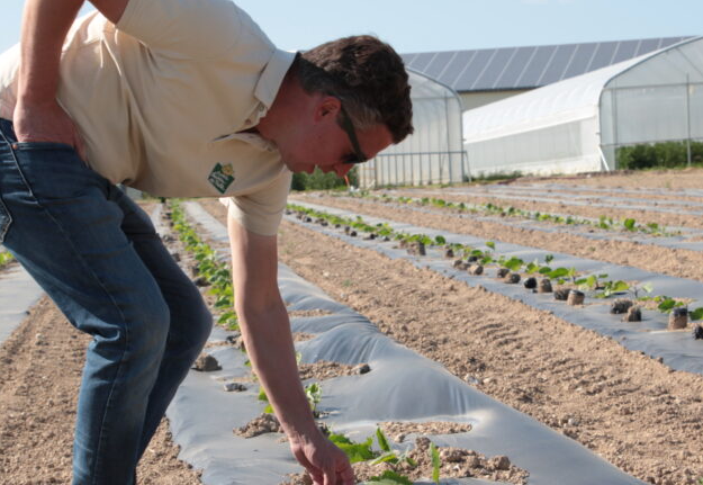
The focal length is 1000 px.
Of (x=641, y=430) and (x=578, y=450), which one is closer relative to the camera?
(x=578, y=450)

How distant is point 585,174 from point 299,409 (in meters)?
21.1

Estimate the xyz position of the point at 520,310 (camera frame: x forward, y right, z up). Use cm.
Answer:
(559, 95, -38)

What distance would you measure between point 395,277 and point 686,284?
2386mm

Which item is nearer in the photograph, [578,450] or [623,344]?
[578,450]

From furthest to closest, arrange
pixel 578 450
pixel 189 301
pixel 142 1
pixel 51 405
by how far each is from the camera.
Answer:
pixel 51 405 > pixel 578 450 > pixel 189 301 > pixel 142 1

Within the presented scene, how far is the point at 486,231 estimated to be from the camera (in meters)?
10.7

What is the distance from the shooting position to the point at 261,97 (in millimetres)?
2043

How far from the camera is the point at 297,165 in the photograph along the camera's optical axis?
2.20m

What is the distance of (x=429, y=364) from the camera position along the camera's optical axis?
3.98 metres

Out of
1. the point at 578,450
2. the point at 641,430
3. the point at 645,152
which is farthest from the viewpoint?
the point at 645,152

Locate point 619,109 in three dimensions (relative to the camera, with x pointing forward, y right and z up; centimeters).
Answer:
(2288, 612, 303)

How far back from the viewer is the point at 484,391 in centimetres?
387

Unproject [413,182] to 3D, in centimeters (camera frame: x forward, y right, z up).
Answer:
(2632, 163, 157)

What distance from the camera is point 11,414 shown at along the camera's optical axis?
12.9 feet

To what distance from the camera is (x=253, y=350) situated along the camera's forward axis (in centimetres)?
241

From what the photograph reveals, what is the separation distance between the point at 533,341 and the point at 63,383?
2219mm

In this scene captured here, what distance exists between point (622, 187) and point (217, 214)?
22.8 ft

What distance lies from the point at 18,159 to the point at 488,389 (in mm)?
2383

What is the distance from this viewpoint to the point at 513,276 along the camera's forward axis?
638 cm

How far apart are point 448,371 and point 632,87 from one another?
2044cm

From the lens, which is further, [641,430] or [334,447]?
[641,430]

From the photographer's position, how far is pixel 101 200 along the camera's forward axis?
2.02m
